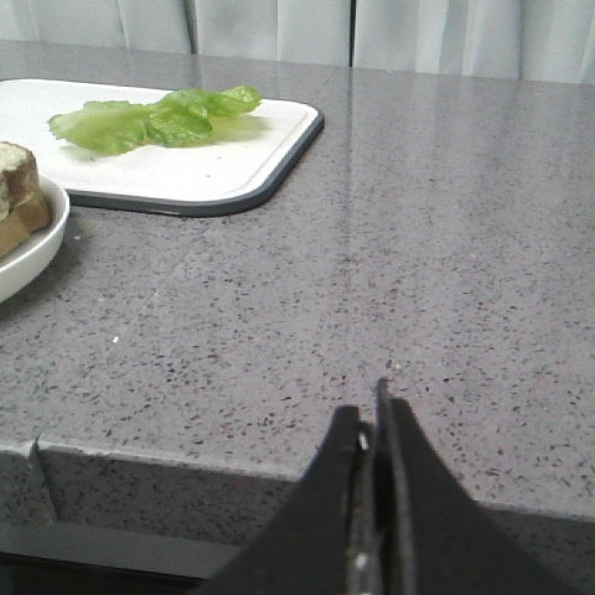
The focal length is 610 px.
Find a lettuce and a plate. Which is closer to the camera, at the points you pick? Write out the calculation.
Lettuce: at (108, 127), depth ≈ 42.0 cm
Plate: at (11, 273), depth ≈ 25.5 cm
Depths: 25.5 < 42.0
Closer to the camera: plate
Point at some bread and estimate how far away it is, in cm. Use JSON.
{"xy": [9, 210], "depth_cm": 29.4}
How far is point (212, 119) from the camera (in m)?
0.51
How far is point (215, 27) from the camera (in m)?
0.74
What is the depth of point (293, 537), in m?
0.07
